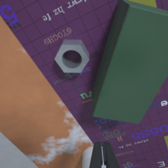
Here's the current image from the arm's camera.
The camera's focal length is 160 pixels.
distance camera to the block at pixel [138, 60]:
10.8cm
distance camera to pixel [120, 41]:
10.1cm
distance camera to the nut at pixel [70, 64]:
14.3cm
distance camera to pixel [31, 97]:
17.6cm
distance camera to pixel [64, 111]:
18.6cm
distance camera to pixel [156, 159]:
23.9cm
